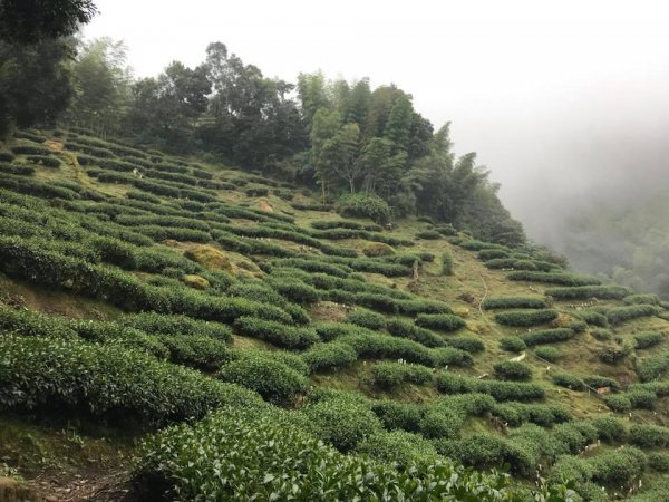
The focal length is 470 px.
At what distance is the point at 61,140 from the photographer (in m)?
51.0

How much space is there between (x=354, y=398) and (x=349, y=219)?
122 ft

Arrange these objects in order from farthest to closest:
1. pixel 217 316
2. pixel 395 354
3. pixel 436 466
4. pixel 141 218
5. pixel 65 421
pixel 141 218 → pixel 395 354 → pixel 217 316 → pixel 65 421 → pixel 436 466

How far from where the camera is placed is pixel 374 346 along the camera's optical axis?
23.2 meters

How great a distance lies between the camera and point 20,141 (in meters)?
44.3

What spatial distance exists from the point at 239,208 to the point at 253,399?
110ft

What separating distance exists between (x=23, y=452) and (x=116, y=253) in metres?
13.6

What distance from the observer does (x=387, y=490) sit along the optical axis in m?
5.75

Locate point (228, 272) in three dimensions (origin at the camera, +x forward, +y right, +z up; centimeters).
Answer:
(2661, -597, -122)

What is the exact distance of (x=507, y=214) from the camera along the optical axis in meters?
70.2

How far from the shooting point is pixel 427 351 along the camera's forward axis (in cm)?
2577

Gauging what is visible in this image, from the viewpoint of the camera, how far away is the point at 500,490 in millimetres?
5777

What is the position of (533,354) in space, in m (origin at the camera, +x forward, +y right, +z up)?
(31.69, 13.28, -6.88)

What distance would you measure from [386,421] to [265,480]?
1270 centimetres

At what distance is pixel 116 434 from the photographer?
34.3ft

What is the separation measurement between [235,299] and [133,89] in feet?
192

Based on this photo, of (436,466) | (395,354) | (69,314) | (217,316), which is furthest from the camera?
(395,354)

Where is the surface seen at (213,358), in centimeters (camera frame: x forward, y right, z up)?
(1622, -413, -368)

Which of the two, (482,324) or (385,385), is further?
(482,324)

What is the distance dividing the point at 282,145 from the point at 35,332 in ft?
204

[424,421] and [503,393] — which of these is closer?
[424,421]

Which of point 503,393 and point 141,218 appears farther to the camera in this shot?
point 141,218

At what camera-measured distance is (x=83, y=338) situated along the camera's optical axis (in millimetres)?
12828
